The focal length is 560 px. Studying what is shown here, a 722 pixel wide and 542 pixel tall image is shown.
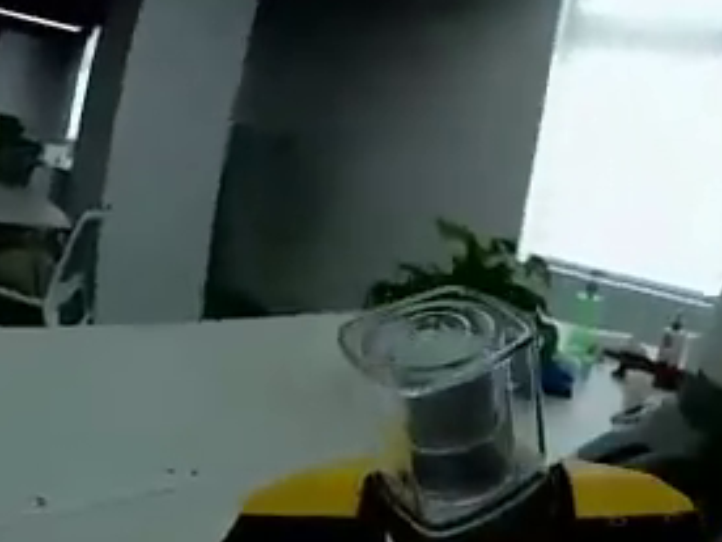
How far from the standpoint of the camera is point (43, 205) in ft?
8.43

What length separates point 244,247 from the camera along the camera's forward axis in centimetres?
413.3

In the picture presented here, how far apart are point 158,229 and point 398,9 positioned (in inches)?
77.92

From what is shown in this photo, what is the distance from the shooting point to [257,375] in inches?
43.39

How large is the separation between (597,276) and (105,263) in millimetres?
2550

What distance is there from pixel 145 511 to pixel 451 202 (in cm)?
255.6

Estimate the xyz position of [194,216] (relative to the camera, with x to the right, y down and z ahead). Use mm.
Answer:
(-985, -301, 3156)

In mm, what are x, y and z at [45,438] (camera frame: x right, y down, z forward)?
(-461, 246, 679)

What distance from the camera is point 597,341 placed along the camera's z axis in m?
1.63

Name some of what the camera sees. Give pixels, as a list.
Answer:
- potted green plant (466, 278)
- tabletop (9, 475)
- bright window (715, 121)

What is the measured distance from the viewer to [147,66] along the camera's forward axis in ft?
8.89

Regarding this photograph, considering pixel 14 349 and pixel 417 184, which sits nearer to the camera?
pixel 14 349

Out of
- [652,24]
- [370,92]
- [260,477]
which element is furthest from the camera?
[370,92]

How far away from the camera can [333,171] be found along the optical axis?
353.3 cm

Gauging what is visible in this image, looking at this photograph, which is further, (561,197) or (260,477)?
(561,197)

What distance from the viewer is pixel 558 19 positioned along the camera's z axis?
250.4 cm

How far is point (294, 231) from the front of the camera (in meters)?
3.77

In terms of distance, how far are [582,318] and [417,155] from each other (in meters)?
1.65
